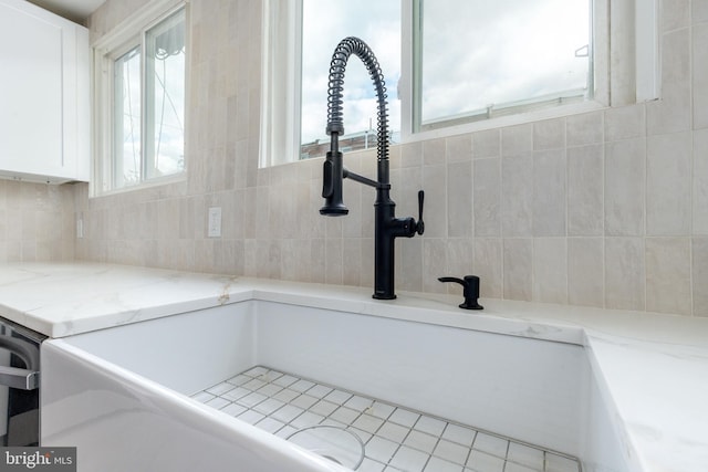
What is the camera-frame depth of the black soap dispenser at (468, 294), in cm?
66.9
